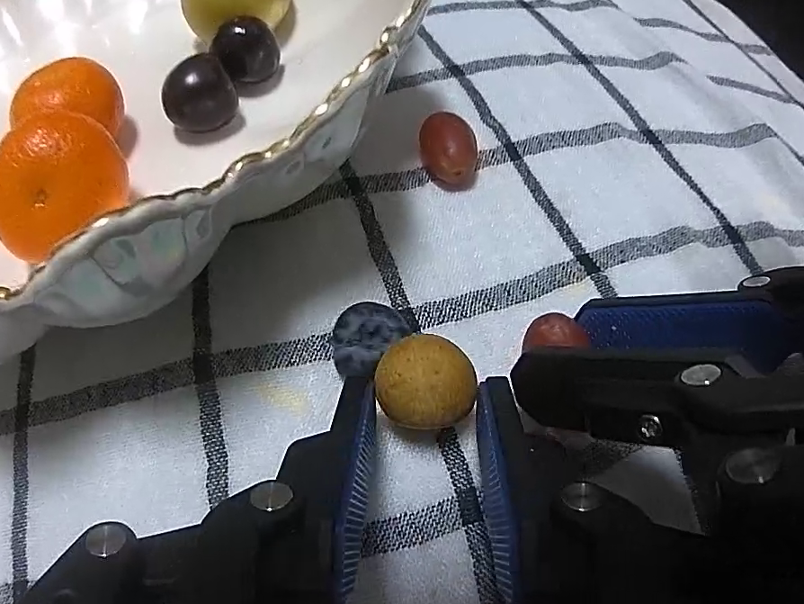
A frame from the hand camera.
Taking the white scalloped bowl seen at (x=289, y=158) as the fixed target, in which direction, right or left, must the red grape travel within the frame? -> Left
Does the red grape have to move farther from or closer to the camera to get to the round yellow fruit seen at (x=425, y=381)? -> Closer
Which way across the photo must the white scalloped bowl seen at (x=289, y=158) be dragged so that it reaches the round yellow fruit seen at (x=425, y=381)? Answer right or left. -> Right
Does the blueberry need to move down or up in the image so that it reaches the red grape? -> Up
